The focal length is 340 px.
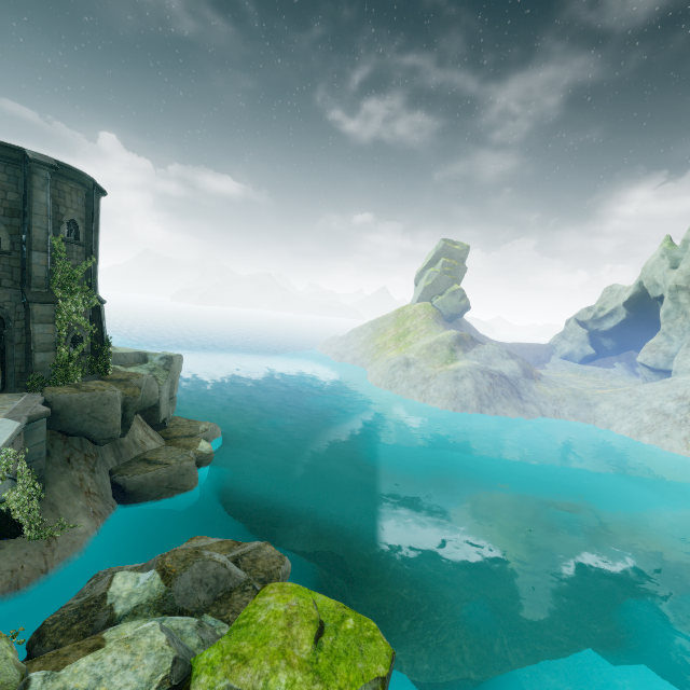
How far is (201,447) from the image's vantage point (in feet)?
66.8

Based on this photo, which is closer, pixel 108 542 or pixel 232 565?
pixel 232 565

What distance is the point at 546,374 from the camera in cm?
5694

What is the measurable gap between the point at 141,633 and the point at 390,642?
1562cm

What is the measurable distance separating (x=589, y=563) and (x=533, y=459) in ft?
33.0

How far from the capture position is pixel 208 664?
6816 mm

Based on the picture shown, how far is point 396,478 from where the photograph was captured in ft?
101

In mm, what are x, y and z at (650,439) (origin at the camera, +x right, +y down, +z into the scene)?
(29790, 9194, 33625)

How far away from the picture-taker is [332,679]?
661cm

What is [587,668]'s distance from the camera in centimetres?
1205

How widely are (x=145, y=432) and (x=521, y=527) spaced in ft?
90.2

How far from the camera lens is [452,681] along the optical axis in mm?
13906

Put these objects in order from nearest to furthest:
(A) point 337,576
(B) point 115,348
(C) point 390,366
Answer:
(A) point 337,576 → (B) point 115,348 → (C) point 390,366

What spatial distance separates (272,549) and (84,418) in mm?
9628

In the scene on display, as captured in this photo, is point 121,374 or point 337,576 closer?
point 121,374

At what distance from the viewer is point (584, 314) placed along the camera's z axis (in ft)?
214

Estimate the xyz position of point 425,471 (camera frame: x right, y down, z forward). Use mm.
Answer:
(7268, 11463, 31219)

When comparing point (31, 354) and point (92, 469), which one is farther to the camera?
point (92, 469)

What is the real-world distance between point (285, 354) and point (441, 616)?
61.5 metres

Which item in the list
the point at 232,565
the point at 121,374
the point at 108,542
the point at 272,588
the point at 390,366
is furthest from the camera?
the point at 390,366

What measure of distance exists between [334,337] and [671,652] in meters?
68.0

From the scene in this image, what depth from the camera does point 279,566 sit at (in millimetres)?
12117

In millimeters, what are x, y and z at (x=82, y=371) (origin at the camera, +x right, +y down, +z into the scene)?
(-12841, 1292, 16875)
